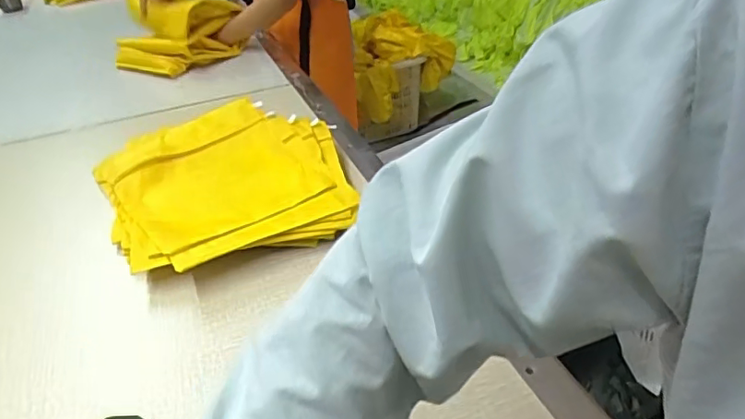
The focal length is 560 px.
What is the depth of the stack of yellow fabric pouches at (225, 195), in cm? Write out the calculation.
Edge pixels: (111, 231), (342, 166)
Physical size ≈ 36.8 cm
Size in pixels = sqrt((342 - 111)^2 + (231 - 166)^2) = 240 px
Distance = focal length * physical size / size in pixels = 560 * 36.8 / 240 = 85.9 cm
